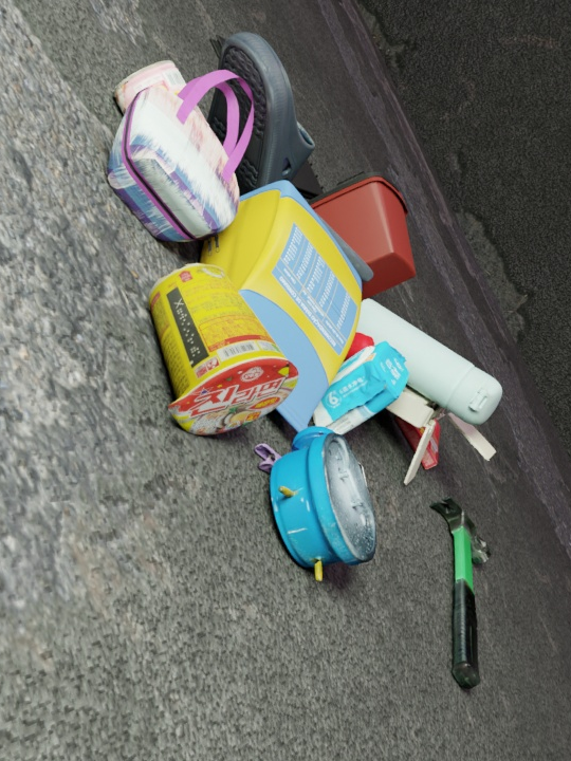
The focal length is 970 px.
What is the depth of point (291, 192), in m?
1.147
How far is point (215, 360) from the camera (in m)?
0.721
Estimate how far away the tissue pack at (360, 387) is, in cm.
107.5
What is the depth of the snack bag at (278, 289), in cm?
94.1
